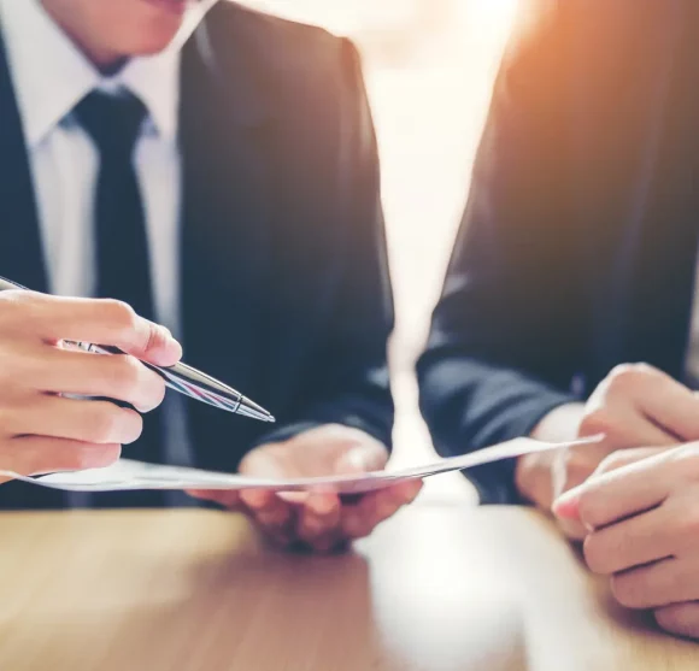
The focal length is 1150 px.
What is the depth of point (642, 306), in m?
0.994
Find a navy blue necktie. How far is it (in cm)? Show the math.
Pixel: (122, 233)
Endpoints: (107, 95), (151, 504)
Apparent span = sqrt((151 - 107)**2 + (504 - 95)**2) = 411 px
Physical span ~ 33.8 cm
Depth = focal length * physical span / apparent span = 1150 * 33.8 / 411 = 94.6 cm
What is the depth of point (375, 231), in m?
0.952
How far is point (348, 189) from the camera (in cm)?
96.3
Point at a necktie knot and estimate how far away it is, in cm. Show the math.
Pixel: (111, 121)
Endpoints: (78, 102), (137, 135)
Apparent span = sqrt((137 - 78)**2 + (135 - 102)**2) = 68 px
Physical span ~ 5.5 cm
Depth = focal length * physical span / apparent span = 1150 * 5.5 / 68 = 93.0 cm
